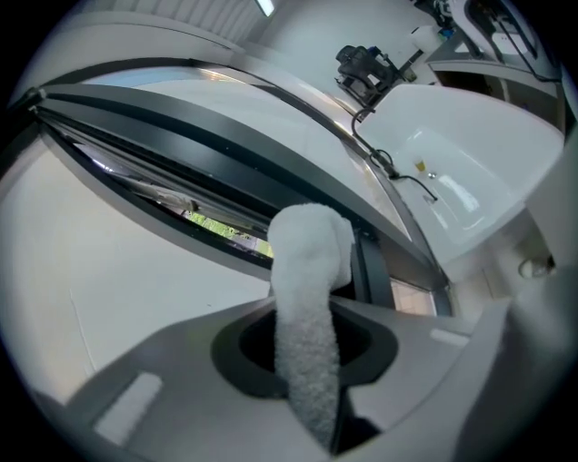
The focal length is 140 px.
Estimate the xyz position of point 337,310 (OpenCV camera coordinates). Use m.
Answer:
(0.031, 0.052, 0.079)

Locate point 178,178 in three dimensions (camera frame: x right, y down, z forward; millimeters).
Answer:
(-104, -49, 105)

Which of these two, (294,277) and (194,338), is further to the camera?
(294,277)

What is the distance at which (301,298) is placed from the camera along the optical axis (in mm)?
86

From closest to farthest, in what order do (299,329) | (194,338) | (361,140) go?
1. (194,338)
2. (299,329)
3. (361,140)

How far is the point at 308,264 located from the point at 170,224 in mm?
161

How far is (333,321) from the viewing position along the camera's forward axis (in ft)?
0.26

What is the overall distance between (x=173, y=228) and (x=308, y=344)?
0.588ft

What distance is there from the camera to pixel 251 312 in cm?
7.9

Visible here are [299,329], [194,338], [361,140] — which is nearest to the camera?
[194,338]

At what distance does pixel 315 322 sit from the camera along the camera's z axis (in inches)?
3.11

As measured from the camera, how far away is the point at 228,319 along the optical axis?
0.07 meters

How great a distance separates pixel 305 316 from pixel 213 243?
0.431 feet

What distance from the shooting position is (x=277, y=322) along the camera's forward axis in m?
0.09

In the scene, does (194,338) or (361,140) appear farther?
(361,140)

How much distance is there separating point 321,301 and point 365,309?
0.03 meters

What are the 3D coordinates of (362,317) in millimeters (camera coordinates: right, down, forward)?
(41, 50, 65)

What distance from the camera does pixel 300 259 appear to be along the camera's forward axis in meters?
0.10

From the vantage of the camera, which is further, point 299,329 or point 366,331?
point 299,329

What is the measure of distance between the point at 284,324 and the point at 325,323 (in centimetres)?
2.8

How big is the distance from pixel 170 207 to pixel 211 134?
0.10 metres

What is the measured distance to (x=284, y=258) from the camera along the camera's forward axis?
98 mm

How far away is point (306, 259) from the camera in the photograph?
0.10 metres
